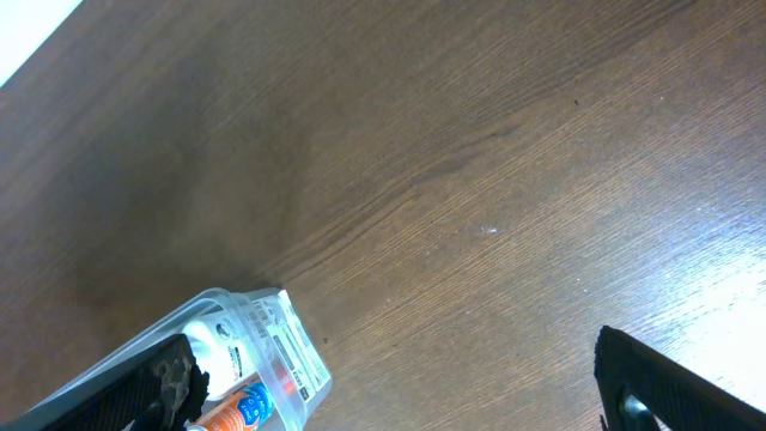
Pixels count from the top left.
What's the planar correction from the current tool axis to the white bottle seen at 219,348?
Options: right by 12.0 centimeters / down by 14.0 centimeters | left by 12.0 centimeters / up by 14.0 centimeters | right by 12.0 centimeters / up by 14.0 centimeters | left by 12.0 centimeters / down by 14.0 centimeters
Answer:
left by 12.0 centimeters / down by 14.0 centimeters
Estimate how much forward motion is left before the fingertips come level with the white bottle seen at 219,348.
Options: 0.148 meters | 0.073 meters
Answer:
0.148 meters
